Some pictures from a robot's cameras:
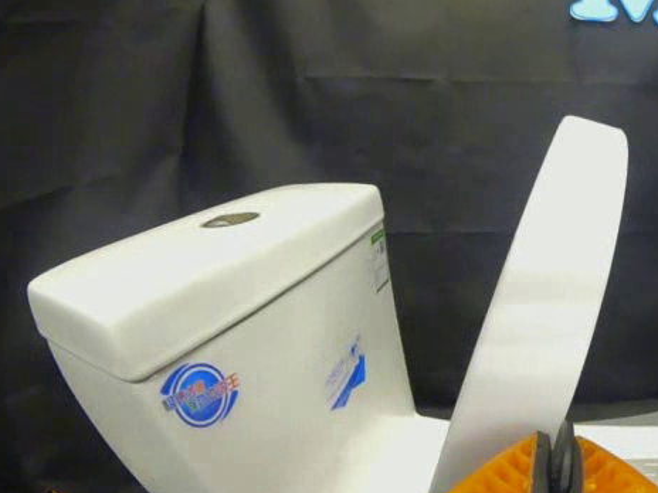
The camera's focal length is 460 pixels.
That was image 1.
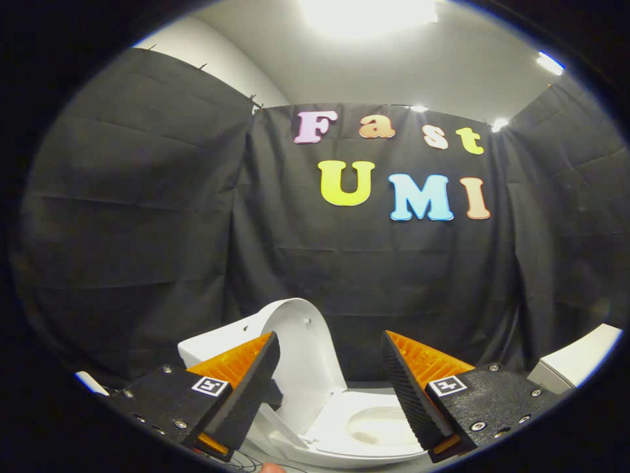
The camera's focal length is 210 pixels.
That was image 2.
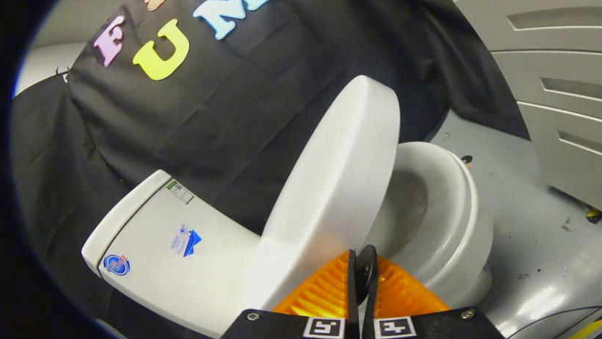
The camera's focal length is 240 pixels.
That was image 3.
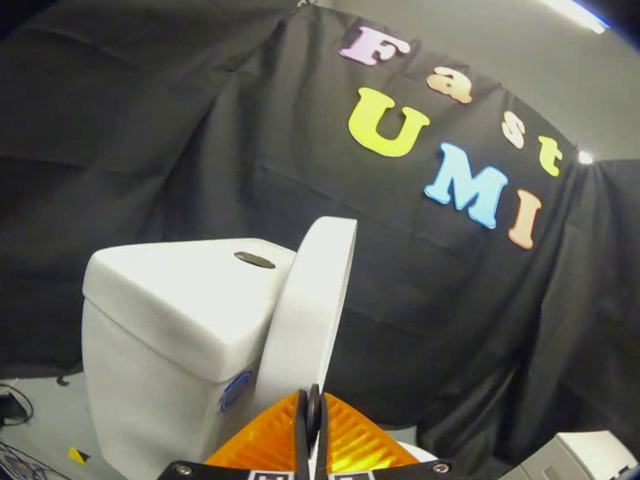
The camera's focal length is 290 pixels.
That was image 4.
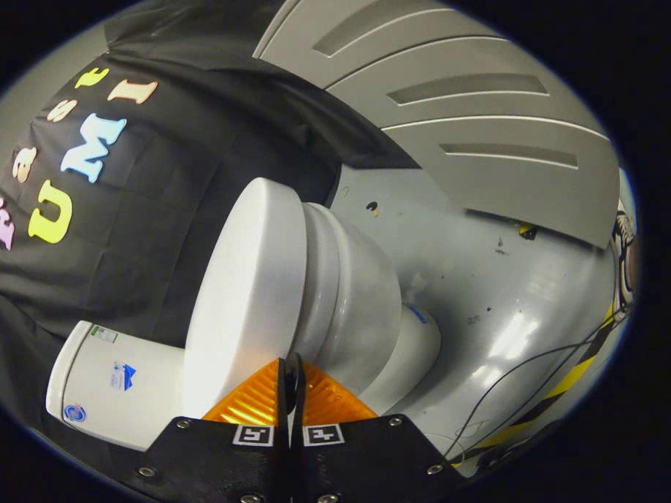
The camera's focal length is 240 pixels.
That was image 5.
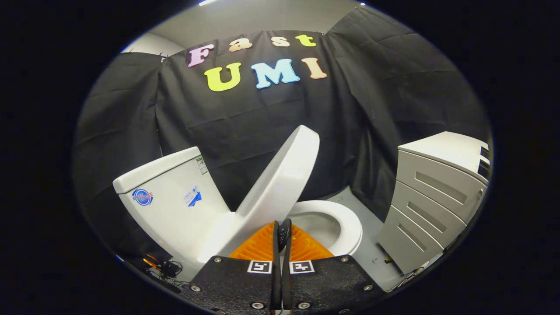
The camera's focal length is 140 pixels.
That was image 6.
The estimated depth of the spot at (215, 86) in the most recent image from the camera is 89.3cm.
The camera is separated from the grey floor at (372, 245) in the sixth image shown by 47.1cm.
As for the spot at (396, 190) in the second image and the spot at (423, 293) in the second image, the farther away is the spot at (396, 190) in the second image.
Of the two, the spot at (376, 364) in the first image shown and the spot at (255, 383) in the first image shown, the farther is the spot at (376, 364) in the first image shown.
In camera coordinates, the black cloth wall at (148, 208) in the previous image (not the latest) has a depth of 72.3cm.
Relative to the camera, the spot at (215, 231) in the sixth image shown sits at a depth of 36.9cm.
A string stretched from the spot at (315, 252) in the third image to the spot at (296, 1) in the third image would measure 115.9cm.
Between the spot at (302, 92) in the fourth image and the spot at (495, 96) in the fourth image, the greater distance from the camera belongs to the spot at (495, 96) in the fourth image.
